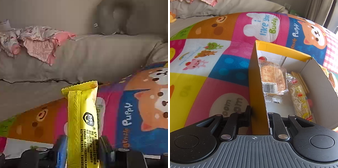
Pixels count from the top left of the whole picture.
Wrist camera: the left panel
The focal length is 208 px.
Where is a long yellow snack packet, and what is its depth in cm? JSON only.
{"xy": [82, 122], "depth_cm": 12.6}
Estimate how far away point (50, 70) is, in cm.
139.4
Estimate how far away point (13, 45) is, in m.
1.425
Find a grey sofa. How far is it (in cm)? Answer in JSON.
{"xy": [51, 73], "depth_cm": 140.3}
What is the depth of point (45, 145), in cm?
63.9
